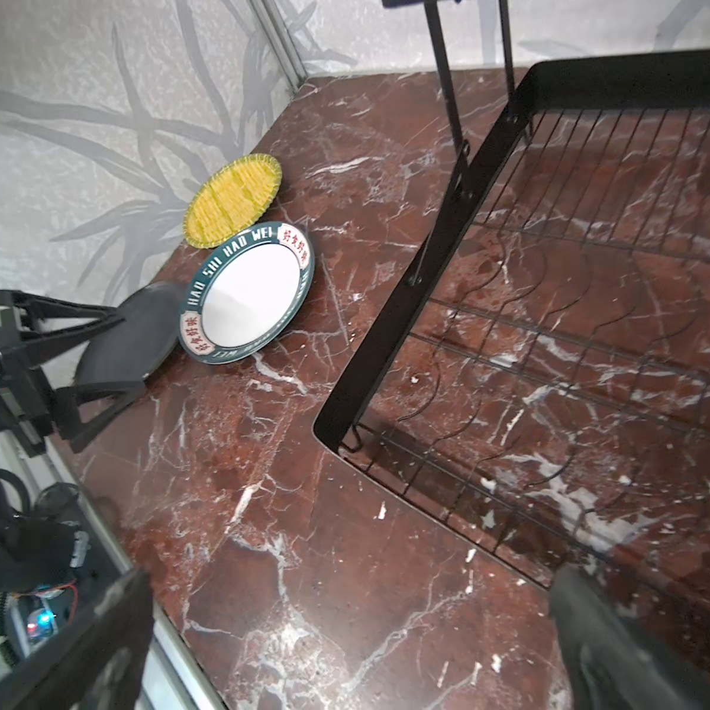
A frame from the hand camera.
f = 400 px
Q: What direction, left or right, puts the gripper in line with the dish rack near (632, 383)?
A: right
Q: the depth at the dish rack near (632, 383), in centimetres? Number only.
A: 29.9
